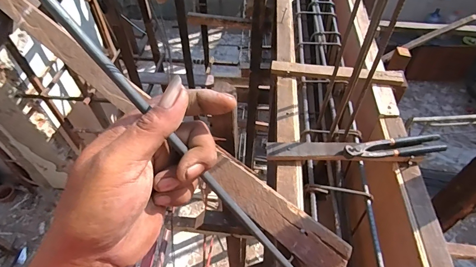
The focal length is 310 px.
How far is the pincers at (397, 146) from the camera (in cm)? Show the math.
Opposite edges: (346, 156), (446, 145)
Actual span ≈ 21.3 cm
Span in the image = √((446 - 346)² + (156 - 145)²) = 101 px
Distance = focal length · actual span / span in the image = 310 · 21.3 / 101 = 65.4 cm
